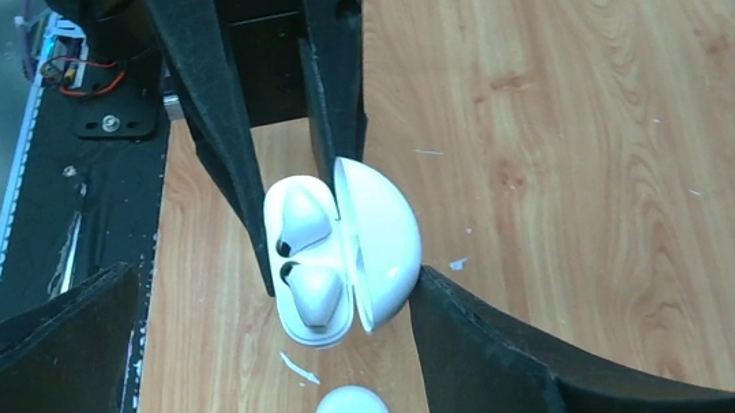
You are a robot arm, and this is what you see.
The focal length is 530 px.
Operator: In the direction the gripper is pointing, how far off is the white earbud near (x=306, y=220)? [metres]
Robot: 0.01 m.
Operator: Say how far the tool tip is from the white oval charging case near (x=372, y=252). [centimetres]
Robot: 3 cm.
